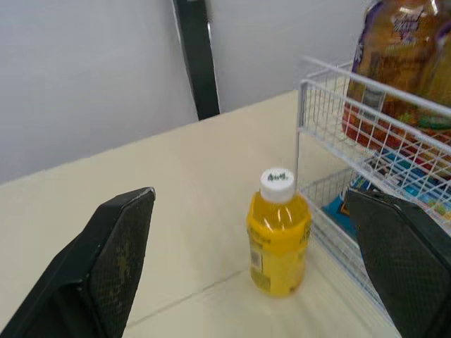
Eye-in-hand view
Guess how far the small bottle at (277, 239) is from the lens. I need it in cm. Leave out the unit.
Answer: 24.2
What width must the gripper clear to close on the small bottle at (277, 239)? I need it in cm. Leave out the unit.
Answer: 5.7
